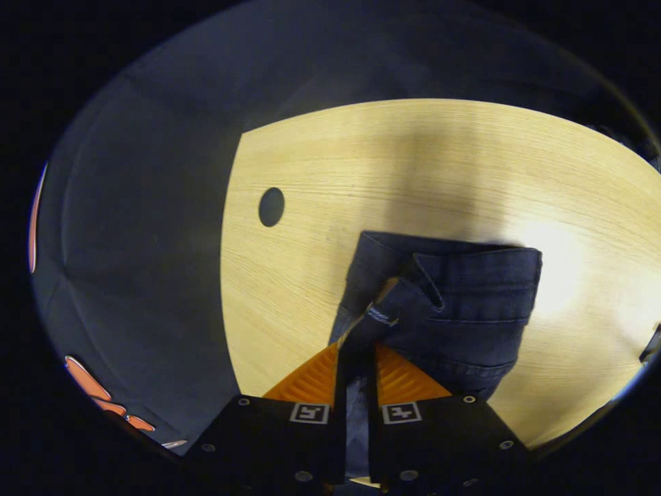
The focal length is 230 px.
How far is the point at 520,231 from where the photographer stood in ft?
0.434

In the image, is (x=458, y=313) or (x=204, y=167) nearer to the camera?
(x=458, y=313)

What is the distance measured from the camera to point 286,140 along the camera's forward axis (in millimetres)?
284

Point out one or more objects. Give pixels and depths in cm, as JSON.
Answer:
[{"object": "waist", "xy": [460, 275], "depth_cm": 14.6}]

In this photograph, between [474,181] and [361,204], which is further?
[361,204]

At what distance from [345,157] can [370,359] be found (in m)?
0.221

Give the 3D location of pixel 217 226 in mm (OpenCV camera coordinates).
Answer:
(-218, -48, 386)

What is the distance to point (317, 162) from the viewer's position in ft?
0.821

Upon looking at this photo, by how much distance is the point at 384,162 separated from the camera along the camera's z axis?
201mm

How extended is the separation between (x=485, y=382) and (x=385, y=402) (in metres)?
0.108

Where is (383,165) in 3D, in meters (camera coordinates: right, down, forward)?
(0.051, -0.093, 0.202)

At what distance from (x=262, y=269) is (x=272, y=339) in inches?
5.05

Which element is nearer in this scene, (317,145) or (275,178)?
(317,145)

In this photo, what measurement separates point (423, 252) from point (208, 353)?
0.531 meters

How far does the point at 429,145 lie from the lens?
0.572 feet

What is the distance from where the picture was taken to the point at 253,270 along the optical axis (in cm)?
32.9

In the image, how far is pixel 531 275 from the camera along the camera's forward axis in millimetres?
113

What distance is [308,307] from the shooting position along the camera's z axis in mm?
264
